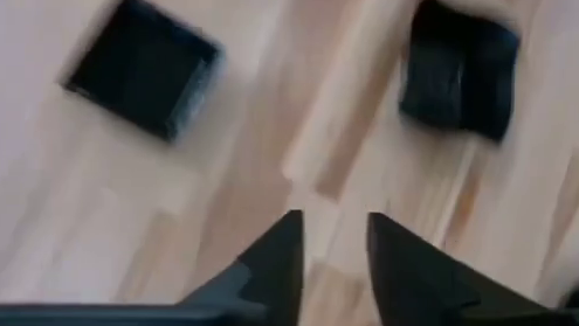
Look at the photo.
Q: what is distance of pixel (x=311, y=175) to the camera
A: Roughly 24.5 cm
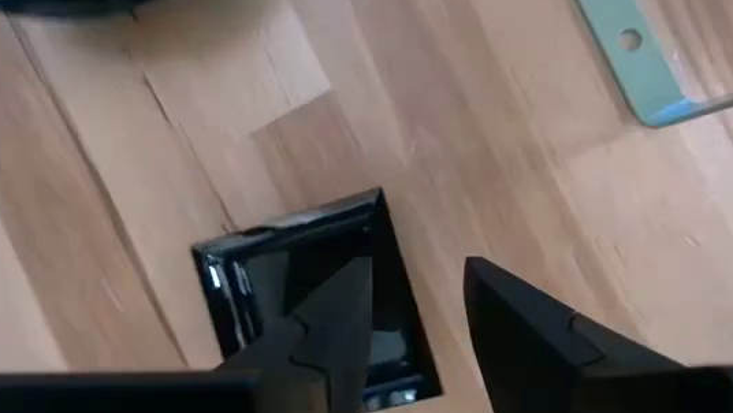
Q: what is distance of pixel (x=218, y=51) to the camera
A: Roughly 15.0 cm
